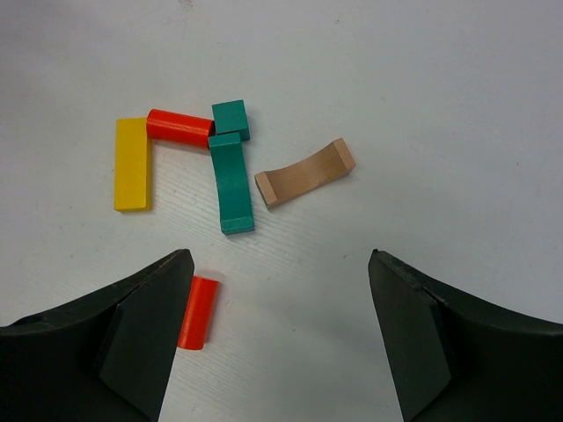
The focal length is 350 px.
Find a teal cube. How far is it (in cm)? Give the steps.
Position in the image: (230, 114)
Edge pixels: (214, 124), (246, 119)
Size in the image = √((246 − 214)² + (124 − 119)²) = 32 px
True size ≈ 2.5 cm
Distance = focal length × true size / size in the image = 350 × 2.5 / 32 = 27.3 cm
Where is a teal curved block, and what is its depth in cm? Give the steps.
Position in the image: (225, 147)
Edge pixels: (224, 135), (238, 232)
Size in the image = √((238 − 224)² + (232 − 135)²) = 98 px
True size ≈ 7.5 cm
Distance = focal length × true size / size in the image = 350 × 7.5 / 98 = 26.8 cm
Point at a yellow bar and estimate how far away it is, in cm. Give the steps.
Position in the image: (134, 149)
Edge pixels: (132, 210), (134, 119)
Size in the image = √((134 − 132)² + (210 − 119)²) = 91 px
True size ≈ 7.4 cm
Distance = focal length × true size / size in the image = 350 × 7.4 / 91 = 28.5 cm
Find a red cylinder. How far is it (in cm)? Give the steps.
Position in the image: (192, 131)
Edge pixels: (147, 122), (212, 134)
Size in the image = √((212 − 147)² + (134 − 122)²) = 66 px
True size ≈ 5.1 cm
Distance = focal length × true size / size in the image = 350 × 5.1 / 66 = 27.0 cm
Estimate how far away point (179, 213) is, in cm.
27.7
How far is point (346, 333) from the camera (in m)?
0.263
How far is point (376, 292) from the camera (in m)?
0.135
